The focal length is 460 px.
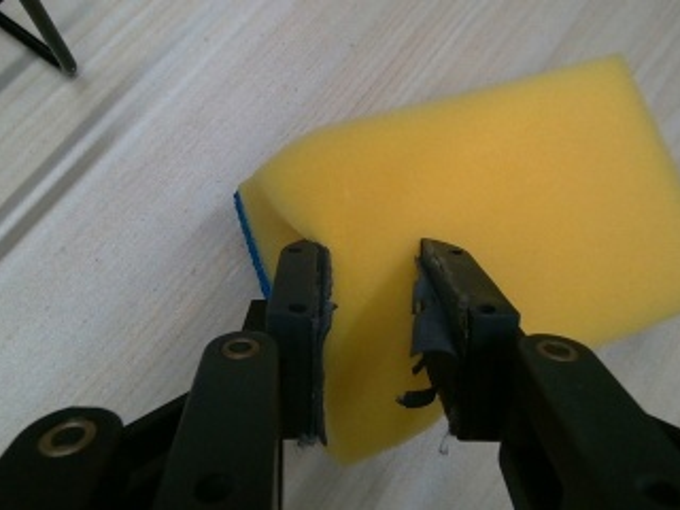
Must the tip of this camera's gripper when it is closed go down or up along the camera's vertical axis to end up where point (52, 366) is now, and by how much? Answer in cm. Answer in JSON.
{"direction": "down", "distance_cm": 2.2}

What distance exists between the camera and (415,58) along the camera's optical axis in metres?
0.156

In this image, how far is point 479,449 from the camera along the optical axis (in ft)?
0.427

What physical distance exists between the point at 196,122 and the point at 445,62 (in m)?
0.084

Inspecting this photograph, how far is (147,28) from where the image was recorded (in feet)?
0.476

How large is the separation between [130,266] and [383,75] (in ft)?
0.326

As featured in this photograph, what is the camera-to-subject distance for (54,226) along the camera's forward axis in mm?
128

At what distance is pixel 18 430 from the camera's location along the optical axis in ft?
0.379

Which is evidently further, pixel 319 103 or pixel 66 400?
pixel 319 103

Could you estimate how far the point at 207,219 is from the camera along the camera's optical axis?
134 millimetres

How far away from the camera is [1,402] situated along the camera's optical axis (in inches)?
4.57

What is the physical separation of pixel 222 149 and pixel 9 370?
8.3 cm

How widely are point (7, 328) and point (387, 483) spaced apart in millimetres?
110

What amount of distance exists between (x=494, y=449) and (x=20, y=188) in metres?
0.153

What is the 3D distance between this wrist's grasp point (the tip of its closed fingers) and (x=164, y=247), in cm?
6.1

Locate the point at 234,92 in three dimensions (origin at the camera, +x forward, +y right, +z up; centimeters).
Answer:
(14.4, -3.3, 5.1)

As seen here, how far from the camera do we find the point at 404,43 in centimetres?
15.7

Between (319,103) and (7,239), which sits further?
(319,103)

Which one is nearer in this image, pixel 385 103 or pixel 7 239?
pixel 7 239

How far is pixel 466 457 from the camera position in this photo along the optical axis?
129mm

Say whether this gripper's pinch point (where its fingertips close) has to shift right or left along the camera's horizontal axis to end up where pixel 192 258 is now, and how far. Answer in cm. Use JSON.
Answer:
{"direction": "left", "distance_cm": 5.0}

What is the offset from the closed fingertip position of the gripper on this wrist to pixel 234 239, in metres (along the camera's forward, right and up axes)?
(0.020, -0.038, 0.012)

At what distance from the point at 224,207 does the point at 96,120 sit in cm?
4.7

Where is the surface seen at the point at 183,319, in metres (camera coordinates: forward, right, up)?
(0.127, -0.043, -0.018)

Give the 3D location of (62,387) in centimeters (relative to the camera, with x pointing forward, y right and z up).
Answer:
(11.9, -7.3, -3.5)
